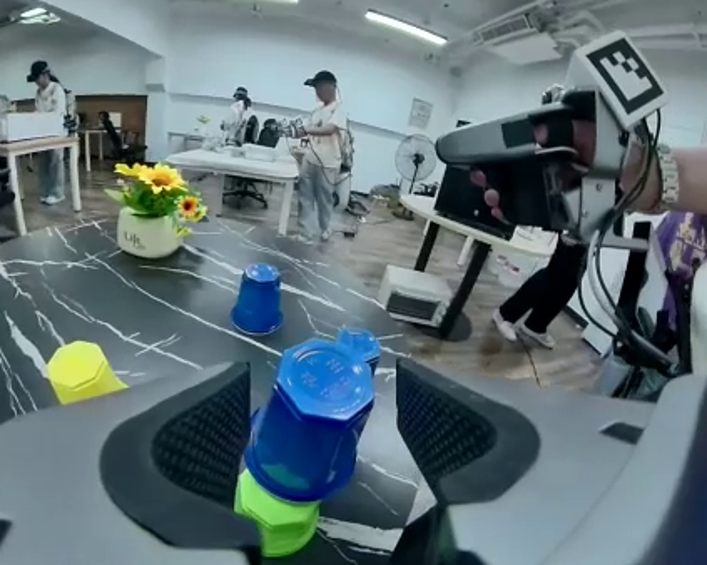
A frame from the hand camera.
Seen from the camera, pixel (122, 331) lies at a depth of 0.8 feet.
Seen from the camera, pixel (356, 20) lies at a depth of 10.3 feet.
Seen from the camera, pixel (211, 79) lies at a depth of 10.7 feet.
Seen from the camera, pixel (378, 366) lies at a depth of 1.1 feet.
